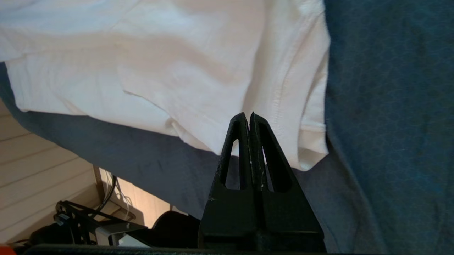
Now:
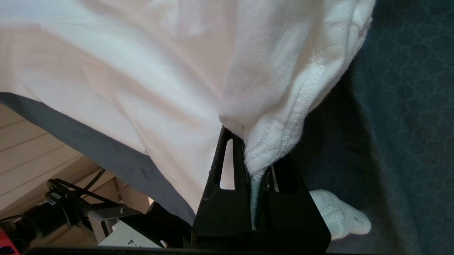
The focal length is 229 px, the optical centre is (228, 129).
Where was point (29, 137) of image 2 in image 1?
[33, 172]
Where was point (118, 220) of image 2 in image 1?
[125, 234]
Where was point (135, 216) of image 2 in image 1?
[141, 231]
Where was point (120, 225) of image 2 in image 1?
[126, 238]
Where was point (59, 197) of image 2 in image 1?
[67, 217]
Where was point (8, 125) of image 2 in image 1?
[15, 160]
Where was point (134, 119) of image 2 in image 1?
[161, 108]
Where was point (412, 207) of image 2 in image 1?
[352, 144]
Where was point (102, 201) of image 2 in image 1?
[109, 218]
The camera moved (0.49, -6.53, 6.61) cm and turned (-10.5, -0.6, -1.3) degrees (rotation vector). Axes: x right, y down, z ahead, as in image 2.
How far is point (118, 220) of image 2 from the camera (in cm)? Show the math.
Match in image 1: (125, 234)
Lens distortion: small
Without the rotation = (125, 234) rotated by (10.5, 0.6, 1.3) degrees = (132, 184)
Parallax in y = 184 - 220 = -36 px
Pixels from centre = 184 - 129 = 55 px
Depth = (focal length * move down - pixels from centre * move ahead) / parallax = (229 * (-6.53) - 55 * 6.61) / (-36) = (-1495.37 - 363.55) / (-36) = -1858.92 / (-36) = 51.6 cm
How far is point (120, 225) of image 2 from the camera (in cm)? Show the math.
Match in image 1: (126, 238)
Lens distortion: small
Without the rotation = (126, 238) rotated by (10.5, 0.6, 1.3) degrees = (134, 188)
Parallax in y = 188 - 225 = -37 px
Pixels from centre = 188 - 129 = 59 px
Depth = (focal length * move down - pixels from centre * move ahead) / parallax = (229 * (-6.53) - 59 * 6.61) / (-37) = (-1495.37 - 389.99) / (-37) = -1885.36 / (-37) = 51.0 cm
